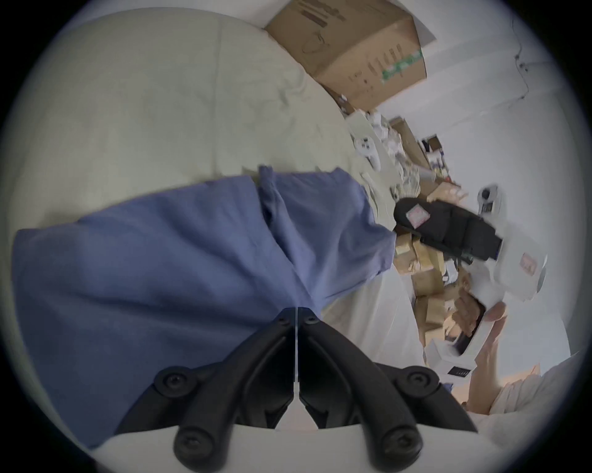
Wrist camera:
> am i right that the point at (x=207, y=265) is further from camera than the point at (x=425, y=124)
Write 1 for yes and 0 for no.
0
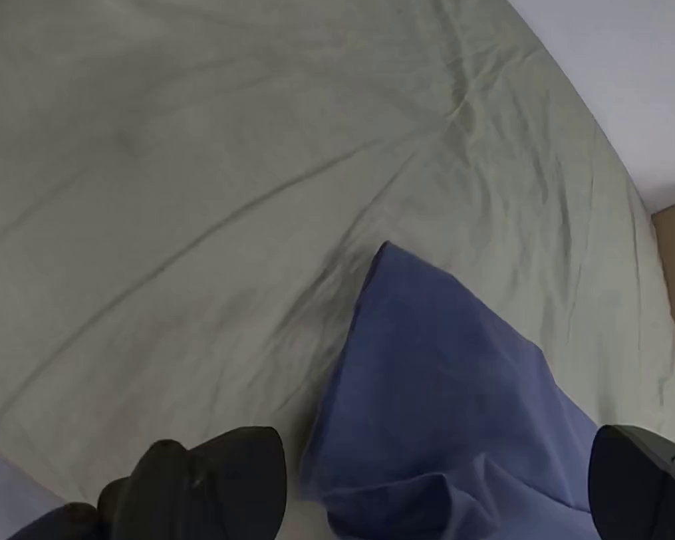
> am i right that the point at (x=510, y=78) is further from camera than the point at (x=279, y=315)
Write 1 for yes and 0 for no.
1
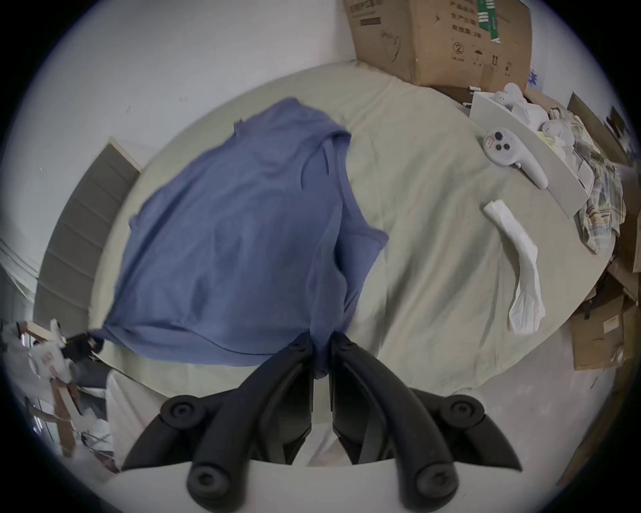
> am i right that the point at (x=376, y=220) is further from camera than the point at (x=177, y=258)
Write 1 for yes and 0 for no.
0
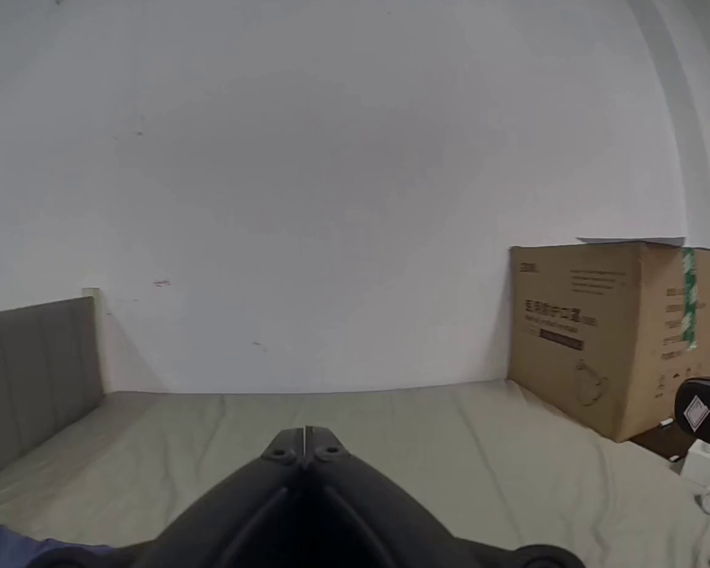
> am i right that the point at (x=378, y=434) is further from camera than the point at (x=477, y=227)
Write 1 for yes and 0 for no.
0
